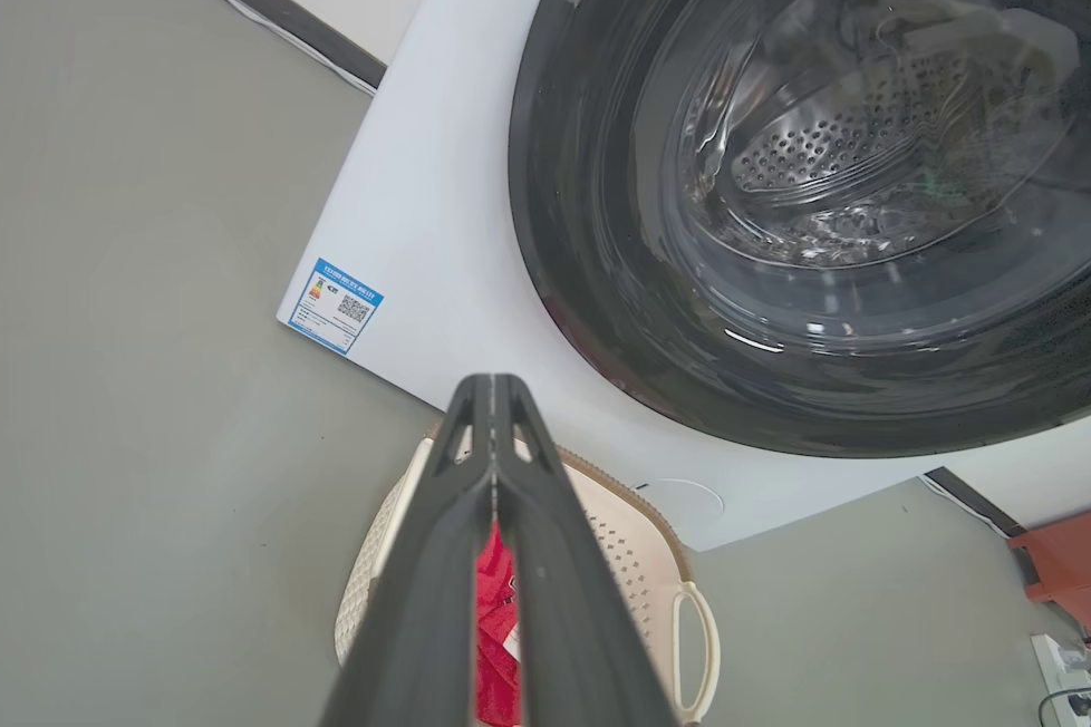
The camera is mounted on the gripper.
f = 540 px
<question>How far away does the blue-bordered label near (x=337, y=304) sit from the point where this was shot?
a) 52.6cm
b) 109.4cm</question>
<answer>a</answer>
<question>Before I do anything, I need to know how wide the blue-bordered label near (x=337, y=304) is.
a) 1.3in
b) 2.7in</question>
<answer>b</answer>
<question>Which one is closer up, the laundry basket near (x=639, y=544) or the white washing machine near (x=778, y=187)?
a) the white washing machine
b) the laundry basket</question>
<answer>a</answer>
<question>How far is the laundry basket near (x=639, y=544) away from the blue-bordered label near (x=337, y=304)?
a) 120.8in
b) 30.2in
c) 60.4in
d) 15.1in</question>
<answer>d</answer>
